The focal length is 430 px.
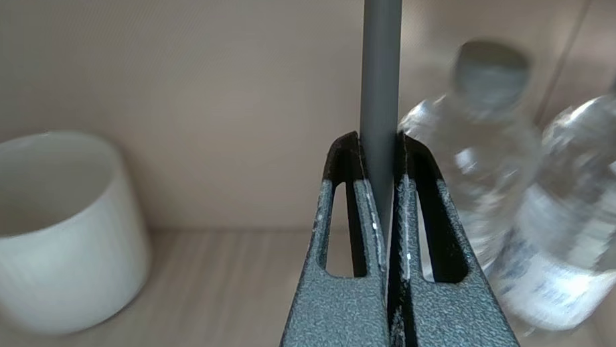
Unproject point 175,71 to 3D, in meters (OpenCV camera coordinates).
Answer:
(-0.088, -0.068, 0.291)

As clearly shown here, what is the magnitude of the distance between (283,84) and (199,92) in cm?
5.9

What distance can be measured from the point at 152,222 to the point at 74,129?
0.321ft

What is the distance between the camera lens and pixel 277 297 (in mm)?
319

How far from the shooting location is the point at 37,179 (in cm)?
31.3

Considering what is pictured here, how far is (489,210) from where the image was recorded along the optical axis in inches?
8.01

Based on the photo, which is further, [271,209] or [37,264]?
[271,209]

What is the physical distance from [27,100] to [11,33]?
4.9cm

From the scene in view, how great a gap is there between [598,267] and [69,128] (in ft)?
1.163

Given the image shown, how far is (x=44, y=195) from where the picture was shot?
0.314m

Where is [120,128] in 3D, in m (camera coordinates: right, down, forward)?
(-0.135, -0.032, 0.323)

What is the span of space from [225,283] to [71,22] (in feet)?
0.664

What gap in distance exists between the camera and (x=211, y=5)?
26.0 cm

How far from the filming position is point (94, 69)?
0.963 feet

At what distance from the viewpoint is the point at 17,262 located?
0.255 meters

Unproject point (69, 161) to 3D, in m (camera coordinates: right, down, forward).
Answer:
(-0.165, -0.009, 0.312)

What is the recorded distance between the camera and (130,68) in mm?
292

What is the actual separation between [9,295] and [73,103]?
12.8cm

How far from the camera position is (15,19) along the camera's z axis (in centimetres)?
27.2
